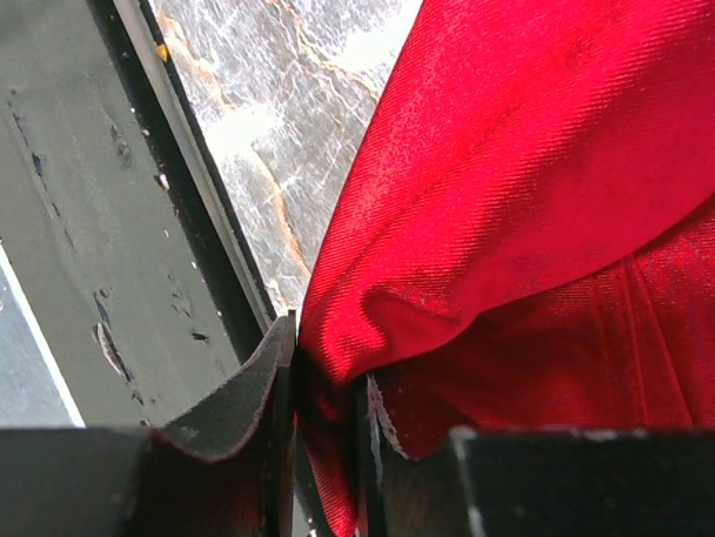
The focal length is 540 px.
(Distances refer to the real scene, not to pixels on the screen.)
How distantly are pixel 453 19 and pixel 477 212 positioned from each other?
0.038 metres

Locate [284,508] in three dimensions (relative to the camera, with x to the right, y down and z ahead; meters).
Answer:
(-0.012, 0.038, 0.085)

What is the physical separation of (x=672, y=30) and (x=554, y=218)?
0.119 feet

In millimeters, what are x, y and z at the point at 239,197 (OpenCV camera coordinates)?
(-36, -22, 163)

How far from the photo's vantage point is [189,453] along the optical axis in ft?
0.135

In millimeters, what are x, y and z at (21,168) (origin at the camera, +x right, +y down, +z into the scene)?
(-137, -41, 210)

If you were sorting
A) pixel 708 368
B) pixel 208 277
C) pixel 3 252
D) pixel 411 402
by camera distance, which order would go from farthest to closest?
pixel 3 252 → pixel 208 277 → pixel 708 368 → pixel 411 402

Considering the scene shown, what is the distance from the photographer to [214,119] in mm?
158

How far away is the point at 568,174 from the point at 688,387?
0.175 feet

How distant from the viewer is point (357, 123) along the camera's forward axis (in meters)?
0.136

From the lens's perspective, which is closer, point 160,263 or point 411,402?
point 411,402

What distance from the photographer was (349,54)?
0.430ft

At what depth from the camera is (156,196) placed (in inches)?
7.10

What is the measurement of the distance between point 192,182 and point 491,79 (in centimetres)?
10.7

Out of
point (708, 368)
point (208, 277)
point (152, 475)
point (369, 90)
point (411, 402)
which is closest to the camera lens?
point (152, 475)

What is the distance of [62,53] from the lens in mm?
181

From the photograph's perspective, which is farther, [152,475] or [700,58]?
[700,58]

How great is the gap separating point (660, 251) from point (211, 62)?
125mm

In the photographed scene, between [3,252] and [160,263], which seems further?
[3,252]

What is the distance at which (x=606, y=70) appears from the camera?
0.092 meters

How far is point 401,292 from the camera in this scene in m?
0.109

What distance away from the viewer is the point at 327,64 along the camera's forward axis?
0.135 m

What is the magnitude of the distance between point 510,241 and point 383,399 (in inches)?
1.61
